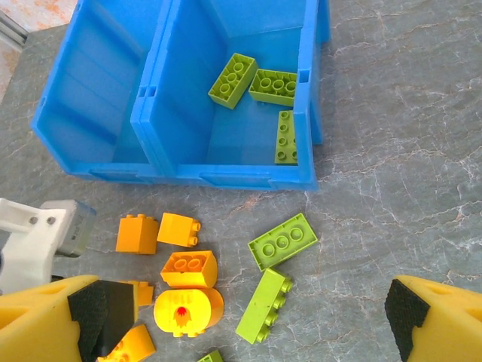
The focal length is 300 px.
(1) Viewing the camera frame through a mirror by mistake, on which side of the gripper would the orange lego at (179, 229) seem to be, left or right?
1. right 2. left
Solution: 1. right
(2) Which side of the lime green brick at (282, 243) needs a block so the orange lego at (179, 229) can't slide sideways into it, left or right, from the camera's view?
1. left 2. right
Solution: 1. left
